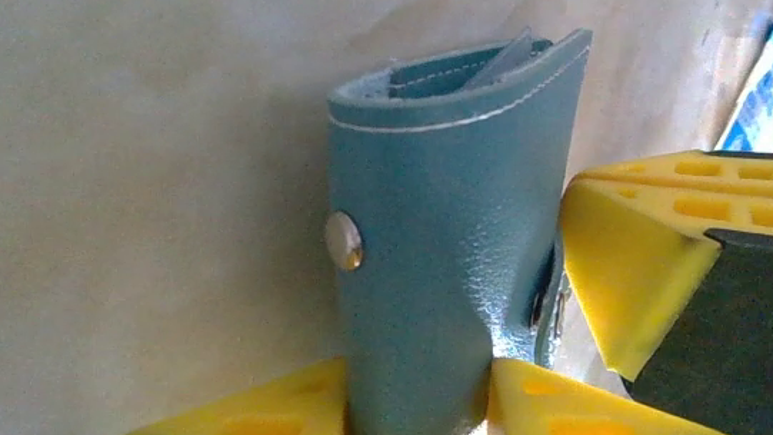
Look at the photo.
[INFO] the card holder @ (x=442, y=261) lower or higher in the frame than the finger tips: higher
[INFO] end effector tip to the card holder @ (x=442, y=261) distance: 1.4 in
